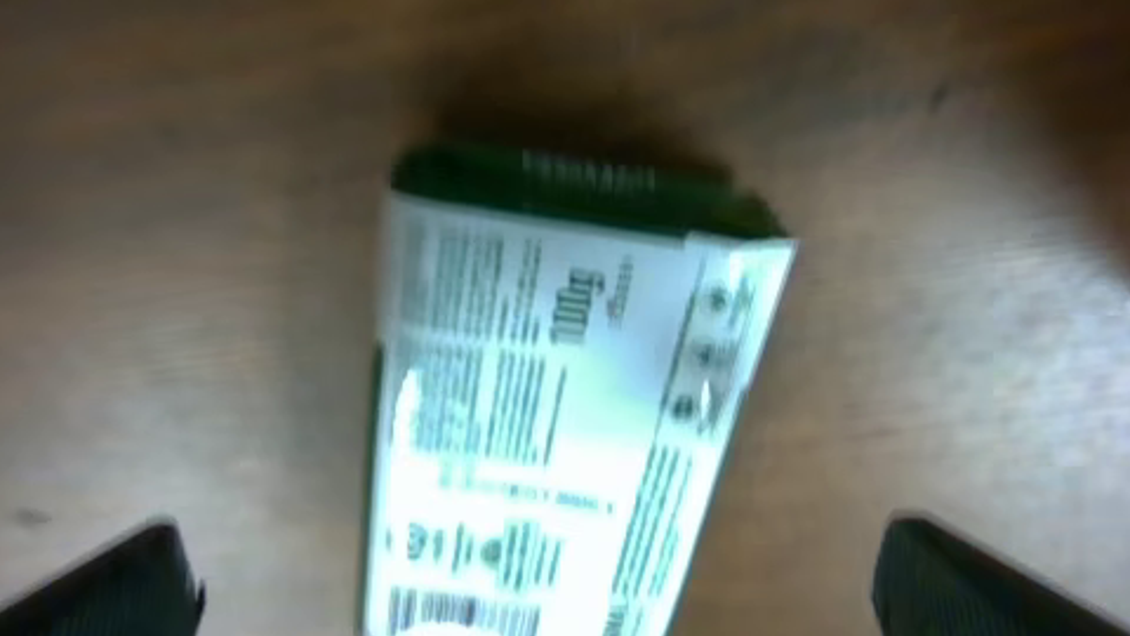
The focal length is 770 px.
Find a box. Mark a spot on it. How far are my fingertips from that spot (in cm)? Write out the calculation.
Where the fingertips would meet: pixel (538, 560), depth ≈ 9.5 cm
Box: pixel (585, 274), depth ≈ 10.2 cm
Ahead = object depth − fingertip depth = 10.2 − 9.5 = 0.7 cm
Right of the fingertips ≈ 0.6 cm
Down from the fingertips ≈ -3.6 cm
Distance = √(ahead² + right² + down²) = √(0.7² + 0.6² + (-3.6)²) = 3.7 cm
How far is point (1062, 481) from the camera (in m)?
0.151
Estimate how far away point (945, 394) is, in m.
0.143
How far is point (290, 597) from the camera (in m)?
0.172
